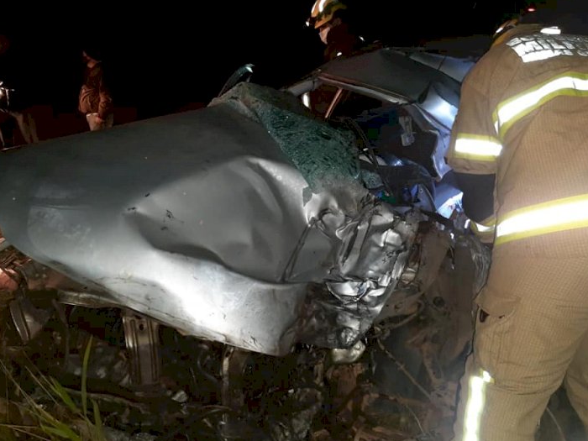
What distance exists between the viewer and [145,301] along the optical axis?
1489mm

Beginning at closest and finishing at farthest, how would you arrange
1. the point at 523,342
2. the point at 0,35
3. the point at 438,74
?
1. the point at 523,342
2. the point at 438,74
3. the point at 0,35

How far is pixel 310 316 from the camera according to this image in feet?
5.84

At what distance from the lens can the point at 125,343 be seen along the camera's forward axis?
204 centimetres

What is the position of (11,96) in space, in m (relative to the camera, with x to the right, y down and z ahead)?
(-3.54, -1.56, 6.43)

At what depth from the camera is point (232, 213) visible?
5.32 ft

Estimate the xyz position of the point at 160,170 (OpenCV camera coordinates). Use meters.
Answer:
(-0.42, -0.16, 1.62)

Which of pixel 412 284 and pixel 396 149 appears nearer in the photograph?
pixel 412 284

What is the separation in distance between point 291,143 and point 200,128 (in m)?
0.33

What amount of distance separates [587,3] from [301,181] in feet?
7.19

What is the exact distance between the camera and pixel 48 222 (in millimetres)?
1496

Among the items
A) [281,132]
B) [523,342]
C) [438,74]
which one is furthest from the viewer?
[438,74]

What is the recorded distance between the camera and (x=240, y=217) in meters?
1.63

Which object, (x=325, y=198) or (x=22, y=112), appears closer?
(x=325, y=198)

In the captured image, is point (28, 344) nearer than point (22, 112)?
Yes

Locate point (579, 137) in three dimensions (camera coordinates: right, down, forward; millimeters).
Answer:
(813, -237, 1464)

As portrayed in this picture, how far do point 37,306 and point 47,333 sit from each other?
0.52 feet

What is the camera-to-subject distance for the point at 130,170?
161 cm

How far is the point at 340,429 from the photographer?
195 centimetres

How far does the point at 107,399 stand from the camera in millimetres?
1960

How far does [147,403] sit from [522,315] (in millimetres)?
1353

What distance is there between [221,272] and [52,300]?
31.3 inches

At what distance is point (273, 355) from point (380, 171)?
0.93m
